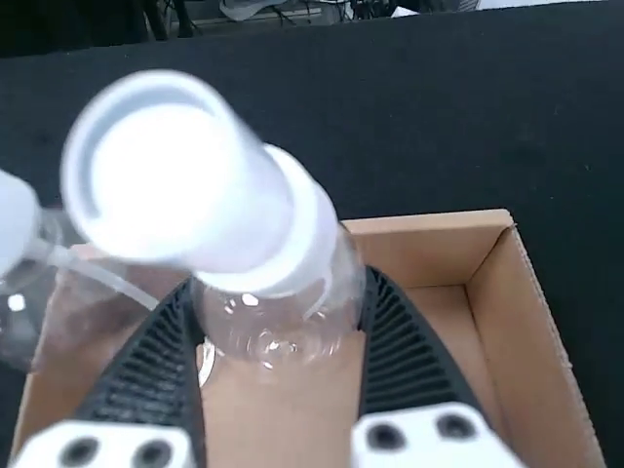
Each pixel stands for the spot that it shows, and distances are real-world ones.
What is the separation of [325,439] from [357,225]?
0.263 ft

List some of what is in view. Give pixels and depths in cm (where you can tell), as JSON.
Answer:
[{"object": "cardboard box", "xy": [487, 253], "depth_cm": 16.0}, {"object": "capped bottle", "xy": [274, 327]}]

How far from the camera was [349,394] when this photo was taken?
16.8 centimetres

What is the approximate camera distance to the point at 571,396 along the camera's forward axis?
119mm

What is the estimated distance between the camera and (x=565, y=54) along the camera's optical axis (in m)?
0.240

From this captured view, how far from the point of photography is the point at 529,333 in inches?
5.43

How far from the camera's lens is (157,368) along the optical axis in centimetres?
9.2

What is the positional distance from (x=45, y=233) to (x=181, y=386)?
0.040 meters

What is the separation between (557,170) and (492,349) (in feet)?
0.320

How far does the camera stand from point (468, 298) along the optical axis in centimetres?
18.0

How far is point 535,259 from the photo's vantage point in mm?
190

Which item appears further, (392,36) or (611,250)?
(392,36)

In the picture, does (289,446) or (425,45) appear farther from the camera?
(425,45)

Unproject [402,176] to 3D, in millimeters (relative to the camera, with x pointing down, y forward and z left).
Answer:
(-25, 211, -46)

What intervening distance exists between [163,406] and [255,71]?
0.203m

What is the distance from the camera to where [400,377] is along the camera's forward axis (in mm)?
91

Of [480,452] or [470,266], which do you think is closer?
[480,452]

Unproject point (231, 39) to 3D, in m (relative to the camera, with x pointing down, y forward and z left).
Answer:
(-0.111, 0.260, 0.044)
